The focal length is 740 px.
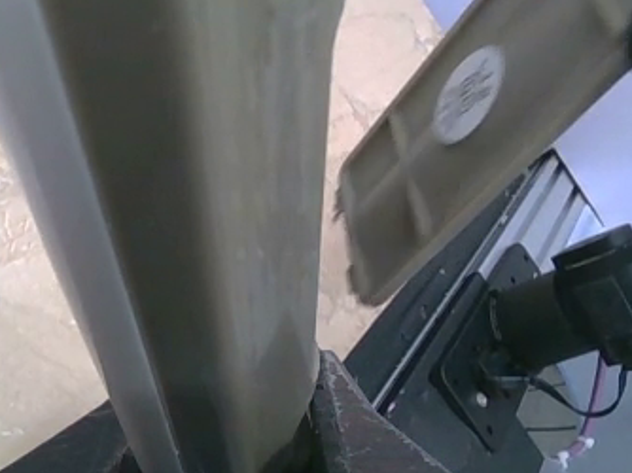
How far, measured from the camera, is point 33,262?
0.320m

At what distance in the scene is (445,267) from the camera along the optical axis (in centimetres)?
55.9

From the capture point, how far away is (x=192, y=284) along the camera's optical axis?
2.69 inches

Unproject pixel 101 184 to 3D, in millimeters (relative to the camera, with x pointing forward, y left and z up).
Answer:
(58, 17, 4)

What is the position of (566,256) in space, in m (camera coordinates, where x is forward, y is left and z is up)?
(0.489, -0.164, -0.013)

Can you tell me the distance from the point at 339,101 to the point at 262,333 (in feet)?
1.559

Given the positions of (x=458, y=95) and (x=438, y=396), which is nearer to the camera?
(x=458, y=95)

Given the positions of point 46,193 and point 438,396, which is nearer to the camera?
point 46,193

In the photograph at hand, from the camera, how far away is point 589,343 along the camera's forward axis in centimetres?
49.8

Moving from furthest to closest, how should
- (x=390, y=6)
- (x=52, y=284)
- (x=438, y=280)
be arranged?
(x=390, y=6), (x=438, y=280), (x=52, y=284)

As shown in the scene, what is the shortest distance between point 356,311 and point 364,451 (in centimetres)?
37.2

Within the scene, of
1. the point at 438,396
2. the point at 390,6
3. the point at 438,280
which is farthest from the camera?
the point at 390,6

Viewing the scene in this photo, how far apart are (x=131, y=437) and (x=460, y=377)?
16.84 inches

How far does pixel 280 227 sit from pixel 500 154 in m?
0.024

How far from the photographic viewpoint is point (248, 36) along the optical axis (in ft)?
0.197

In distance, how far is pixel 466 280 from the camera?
56.8 cm

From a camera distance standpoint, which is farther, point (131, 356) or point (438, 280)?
point (438, 280)

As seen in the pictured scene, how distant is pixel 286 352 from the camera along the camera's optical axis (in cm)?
9.3

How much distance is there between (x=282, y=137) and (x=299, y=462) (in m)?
0.063

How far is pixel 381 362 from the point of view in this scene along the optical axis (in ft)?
1.511

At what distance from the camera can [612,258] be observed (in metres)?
0.457

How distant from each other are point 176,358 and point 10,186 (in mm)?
283

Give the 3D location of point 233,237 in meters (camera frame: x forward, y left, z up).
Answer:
(0.069, 0.008, 0.000)
